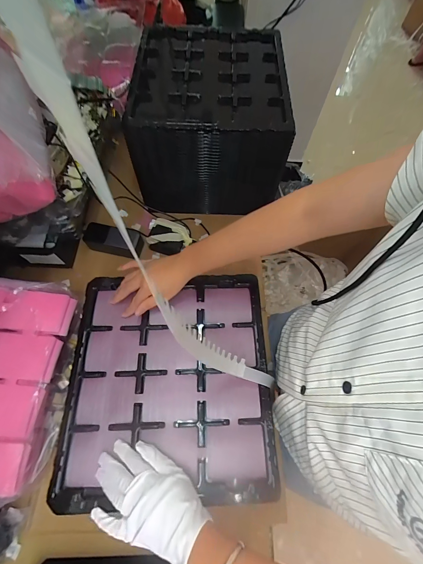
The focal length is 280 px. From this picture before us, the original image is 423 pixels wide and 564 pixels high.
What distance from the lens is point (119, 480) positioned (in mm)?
396

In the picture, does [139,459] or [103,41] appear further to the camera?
[103,41]

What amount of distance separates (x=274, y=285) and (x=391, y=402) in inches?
40.87

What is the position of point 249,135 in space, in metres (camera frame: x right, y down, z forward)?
(0.073, -0.281, 0.528)

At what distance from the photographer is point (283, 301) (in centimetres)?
119.5

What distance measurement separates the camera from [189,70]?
579 millimetres

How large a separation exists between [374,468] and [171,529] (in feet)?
0.869

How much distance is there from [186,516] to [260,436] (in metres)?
0.152

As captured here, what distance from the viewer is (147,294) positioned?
1.640 feet

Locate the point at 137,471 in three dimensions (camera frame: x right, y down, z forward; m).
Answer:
(-0.105, 0.271, 0.399)

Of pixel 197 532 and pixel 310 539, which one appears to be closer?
pixel 197 532

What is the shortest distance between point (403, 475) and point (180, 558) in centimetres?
28.9

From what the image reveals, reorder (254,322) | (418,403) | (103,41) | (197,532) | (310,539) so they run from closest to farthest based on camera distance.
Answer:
(418,403)
(197,532)
(254,322)
(103,41)
(310,539)

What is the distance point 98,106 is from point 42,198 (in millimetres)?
370

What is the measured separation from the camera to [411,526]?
201mm

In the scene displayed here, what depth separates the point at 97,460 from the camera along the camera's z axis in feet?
1.406

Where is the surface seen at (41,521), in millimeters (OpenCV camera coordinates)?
(-288, 406, 475)

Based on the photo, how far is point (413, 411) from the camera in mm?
210

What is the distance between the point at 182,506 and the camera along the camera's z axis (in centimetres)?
36.2

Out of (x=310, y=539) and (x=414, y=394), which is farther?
(x=310, y=539)

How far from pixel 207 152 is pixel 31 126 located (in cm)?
31.7

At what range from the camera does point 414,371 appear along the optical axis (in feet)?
0.706

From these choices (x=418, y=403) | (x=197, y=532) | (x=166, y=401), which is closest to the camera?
(x=418, y=403)
